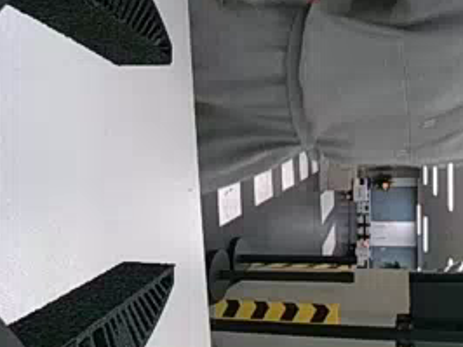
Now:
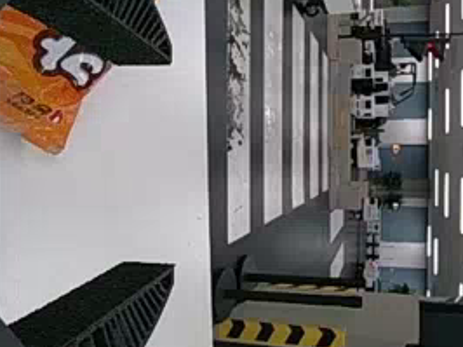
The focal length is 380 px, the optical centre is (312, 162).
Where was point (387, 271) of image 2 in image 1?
[378, 250]
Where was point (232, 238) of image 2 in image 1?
[224, 219]
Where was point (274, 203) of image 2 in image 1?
[264, 185]
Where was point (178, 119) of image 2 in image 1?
[166, 92]
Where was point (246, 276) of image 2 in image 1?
[239, 257]
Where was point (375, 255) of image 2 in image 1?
[366, 235]
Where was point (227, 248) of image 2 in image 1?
[219, 229]
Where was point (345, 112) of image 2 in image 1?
hidden
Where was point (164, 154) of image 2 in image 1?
[154, 126]
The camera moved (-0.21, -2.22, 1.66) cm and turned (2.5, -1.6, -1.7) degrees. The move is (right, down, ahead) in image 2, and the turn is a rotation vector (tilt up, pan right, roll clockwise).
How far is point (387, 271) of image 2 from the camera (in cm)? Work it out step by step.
In image 1: (378, 250)
Lens distortion: small
Corrected for the turn = (378, 250) rotated by (-2.5, 1.6, 1.7) degrees = (387, 270)
Parallax in y = 270 − 271 = -1 px, too small to triangulate
Estimated depth ≈ 1290.9 cm
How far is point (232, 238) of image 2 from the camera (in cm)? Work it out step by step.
In image 1: (224, 219)
Lens distortion: small
Corrected for the turn = (224, 219) rotated by (-2.5, 1.6, 1.7) degrees = (233, 233)
Parallax in y = 233 − 238 = -5 px, too small to triangulate
Estimated depth ≈ 257.6 cm
